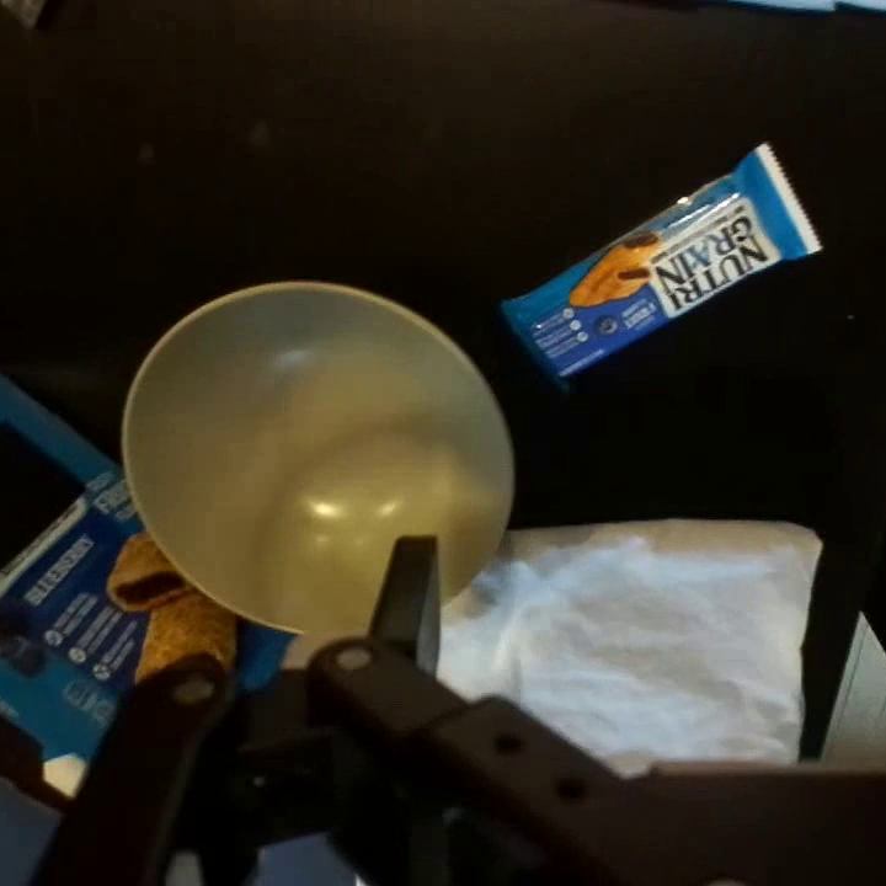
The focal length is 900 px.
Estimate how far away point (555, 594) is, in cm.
45.7
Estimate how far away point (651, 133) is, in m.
0.378
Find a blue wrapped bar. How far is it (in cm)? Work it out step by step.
Pixel: (665, 263)
Endpoints: (518, 338), (794, 196)
Apparent size = √((794 - 518)² + (338 - 196)²) = 310 px
Real size ≈ 13.2 cm
Distance from the camera = focal length · real size / apparent size = 900 · 13.2 / 310 = 38.3 cm
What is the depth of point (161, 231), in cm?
39.9
